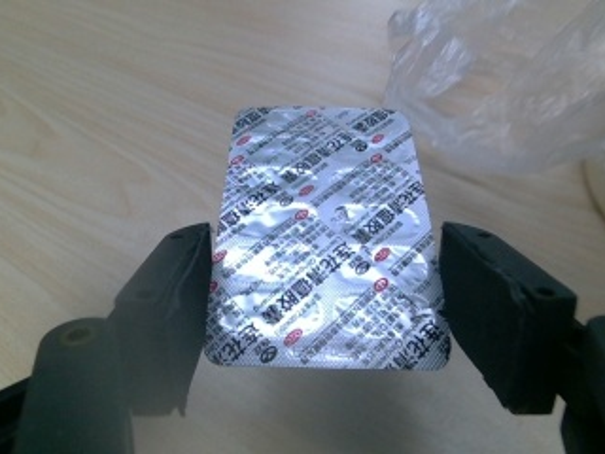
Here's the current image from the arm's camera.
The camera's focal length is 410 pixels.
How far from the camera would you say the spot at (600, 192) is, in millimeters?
Roughly 181mm.
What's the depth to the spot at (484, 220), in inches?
7.1in, roughly.
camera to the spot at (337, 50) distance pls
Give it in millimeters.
About 268mm from the camera.
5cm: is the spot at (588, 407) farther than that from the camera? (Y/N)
Y
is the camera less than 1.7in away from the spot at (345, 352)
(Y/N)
N
